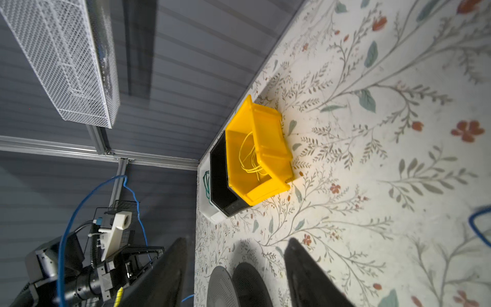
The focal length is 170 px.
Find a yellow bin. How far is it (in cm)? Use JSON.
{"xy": [258, 118], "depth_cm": 32.0}
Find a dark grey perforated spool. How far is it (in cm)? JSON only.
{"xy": [222, 294], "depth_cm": 35.6}
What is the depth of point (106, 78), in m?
0.38
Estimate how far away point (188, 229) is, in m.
0.89
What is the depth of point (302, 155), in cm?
29.9
